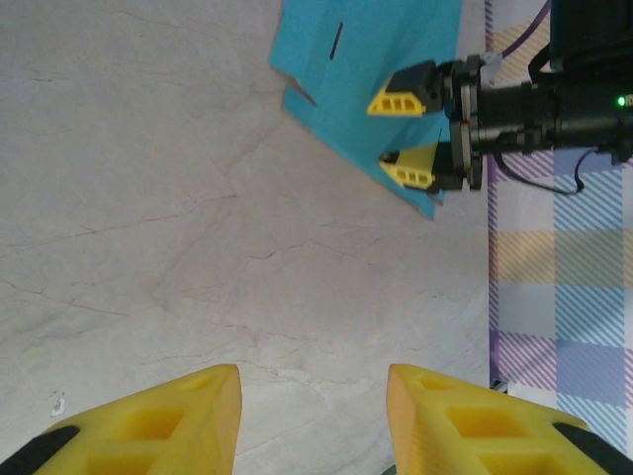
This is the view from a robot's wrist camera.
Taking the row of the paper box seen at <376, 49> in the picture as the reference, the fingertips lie below it.
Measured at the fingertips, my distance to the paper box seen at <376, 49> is 0.380 m.
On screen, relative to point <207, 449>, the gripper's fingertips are higher.
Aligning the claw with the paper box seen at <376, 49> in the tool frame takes 0.066 m right and 0.073 m up.
